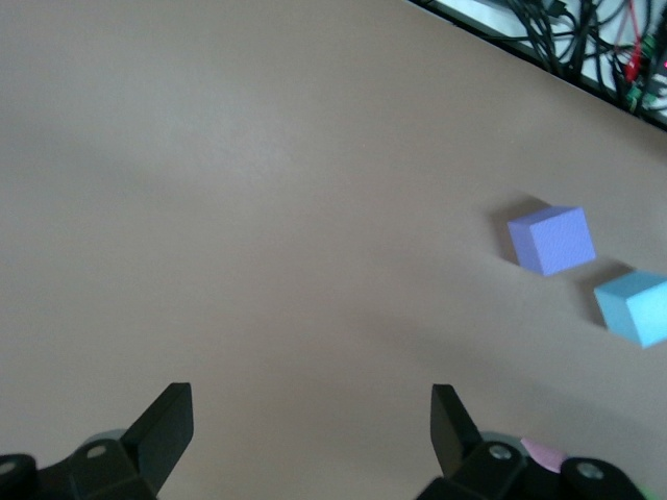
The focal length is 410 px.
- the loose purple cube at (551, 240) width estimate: 3 inches
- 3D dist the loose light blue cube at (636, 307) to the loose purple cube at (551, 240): 5 inches
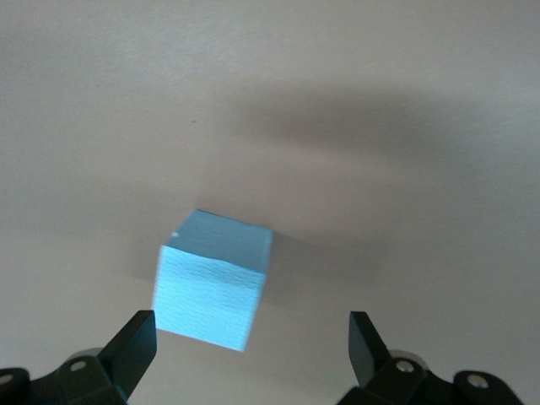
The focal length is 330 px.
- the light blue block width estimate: 2 inches
